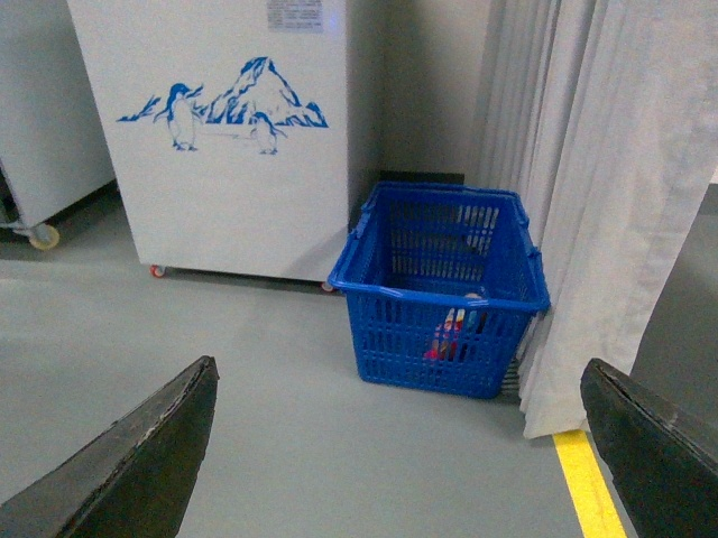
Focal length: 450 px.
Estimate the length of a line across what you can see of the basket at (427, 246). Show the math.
Actual span ≈ 32.6 cm
Opposite edges: (332, 271), (549, 302)
Apparent span = √((549 − 332)² + (302 − 271)²) = 219 px
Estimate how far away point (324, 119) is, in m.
0.798
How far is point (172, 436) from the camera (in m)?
0.080
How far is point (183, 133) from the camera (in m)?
0.856
